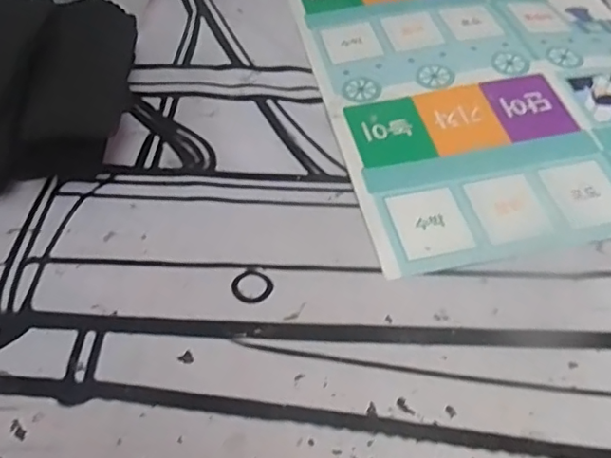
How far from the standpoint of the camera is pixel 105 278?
1.439 ft

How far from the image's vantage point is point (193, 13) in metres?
0.68

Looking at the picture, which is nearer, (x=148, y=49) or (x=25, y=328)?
(x=25, y=328)

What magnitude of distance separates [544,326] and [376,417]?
14.3cm

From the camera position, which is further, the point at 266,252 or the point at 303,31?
the point at 303,31

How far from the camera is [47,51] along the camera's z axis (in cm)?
48.9

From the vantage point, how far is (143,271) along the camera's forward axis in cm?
43.8

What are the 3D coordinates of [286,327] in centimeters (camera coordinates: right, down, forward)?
(-1.2, 7.1, 40.7)

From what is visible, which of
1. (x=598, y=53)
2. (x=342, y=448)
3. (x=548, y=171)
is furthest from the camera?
(x=598, y=53)

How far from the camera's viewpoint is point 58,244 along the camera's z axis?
46.2 centimetres

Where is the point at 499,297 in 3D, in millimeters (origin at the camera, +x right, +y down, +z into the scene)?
(148, 51, 419)

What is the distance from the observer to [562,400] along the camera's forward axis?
37.0cm

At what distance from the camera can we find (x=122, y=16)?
1.789 feet

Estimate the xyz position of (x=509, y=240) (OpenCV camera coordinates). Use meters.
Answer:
(0.167, 0.009, 0.448)

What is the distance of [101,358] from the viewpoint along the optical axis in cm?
39.5

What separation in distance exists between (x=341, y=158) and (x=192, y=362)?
8.85 inches

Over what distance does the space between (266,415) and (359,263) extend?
0.448ft

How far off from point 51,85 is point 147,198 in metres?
0.12

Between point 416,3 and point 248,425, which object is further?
point 416,3

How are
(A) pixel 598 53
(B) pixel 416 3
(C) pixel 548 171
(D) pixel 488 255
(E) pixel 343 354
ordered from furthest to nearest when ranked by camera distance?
(B) pixel 416 3 > (A) pixel 598 53 > (C) pixel 548 171 > (D) pixel 488 255 > (E) pixel 343 354

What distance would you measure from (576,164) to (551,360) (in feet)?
0.65

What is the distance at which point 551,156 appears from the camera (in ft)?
1.63

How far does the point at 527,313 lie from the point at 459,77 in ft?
0.88
